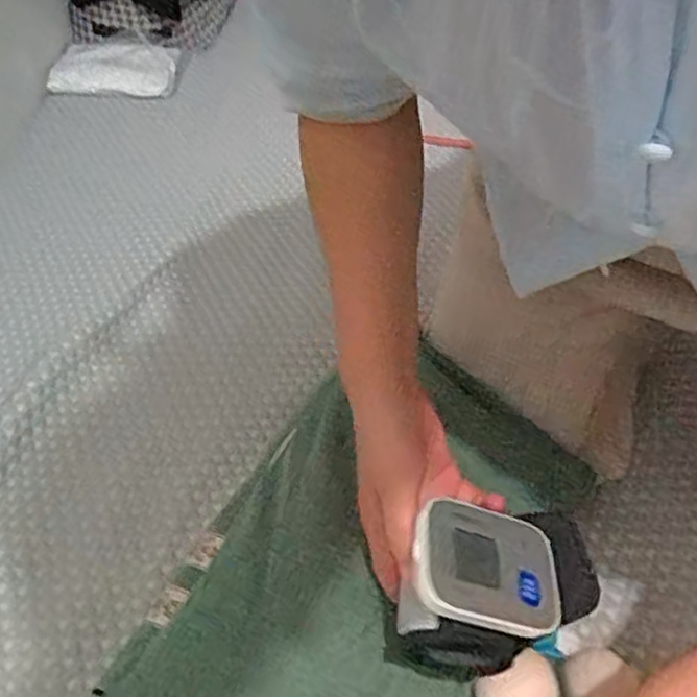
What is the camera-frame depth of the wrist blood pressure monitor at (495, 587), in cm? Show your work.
Opposite edges: (398, 594), (600, 594)
Real size across the view ~ 11.8 cm
Size in the image = 600 - 398 = 202 px
Focal length ~ 700 px
Depth = focal length * real size / size in the image = 700 * 11.8 / 202 = 40.9 cm
